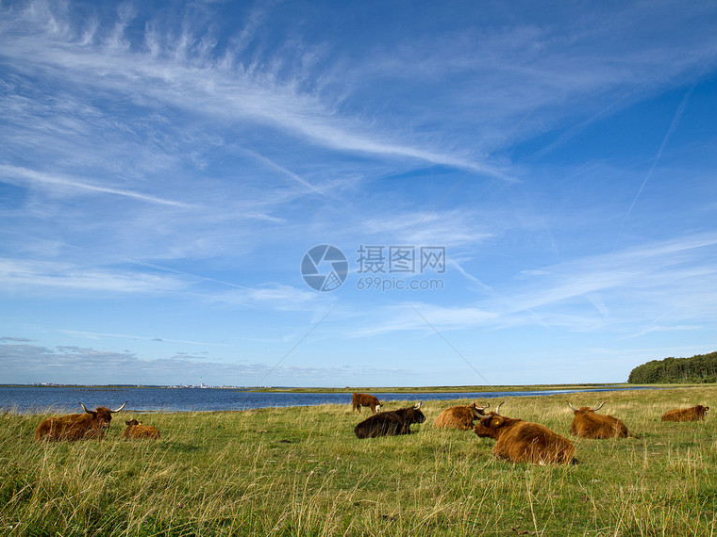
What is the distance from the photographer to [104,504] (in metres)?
4.48

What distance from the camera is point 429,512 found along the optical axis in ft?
14.8

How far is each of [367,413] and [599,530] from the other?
58.0 ft

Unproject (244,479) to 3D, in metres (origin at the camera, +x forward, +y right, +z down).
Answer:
(6.02, -1.54, 2.88)

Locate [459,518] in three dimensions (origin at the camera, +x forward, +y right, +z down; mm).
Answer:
(4390, 1026, 2533)

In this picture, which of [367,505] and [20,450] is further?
[20,450]

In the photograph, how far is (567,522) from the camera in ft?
14.7

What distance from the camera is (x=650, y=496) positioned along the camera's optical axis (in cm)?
463

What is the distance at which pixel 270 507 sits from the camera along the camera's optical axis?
456 cm

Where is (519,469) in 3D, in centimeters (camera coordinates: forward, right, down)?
(669, 249, 312)

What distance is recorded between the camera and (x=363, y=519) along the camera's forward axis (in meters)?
4.14

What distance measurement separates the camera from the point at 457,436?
11.3 meters

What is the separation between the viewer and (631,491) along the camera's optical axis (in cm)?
508

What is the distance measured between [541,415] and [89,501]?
15.3m

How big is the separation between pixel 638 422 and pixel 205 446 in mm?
12945

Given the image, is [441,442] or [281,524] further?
[441,442]

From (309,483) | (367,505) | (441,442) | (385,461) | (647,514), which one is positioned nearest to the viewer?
(647,514)

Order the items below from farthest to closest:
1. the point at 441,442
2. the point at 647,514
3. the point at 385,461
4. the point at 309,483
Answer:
1. the point at 441,442
2. the point at 385,461
3. the point at 309,483
4. the point at 647,514

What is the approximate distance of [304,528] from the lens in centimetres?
394

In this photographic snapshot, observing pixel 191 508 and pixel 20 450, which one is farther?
pixel 20 450

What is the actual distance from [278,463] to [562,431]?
26.0 feet

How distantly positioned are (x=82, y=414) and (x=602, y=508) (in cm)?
1132

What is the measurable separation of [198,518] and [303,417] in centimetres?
1406
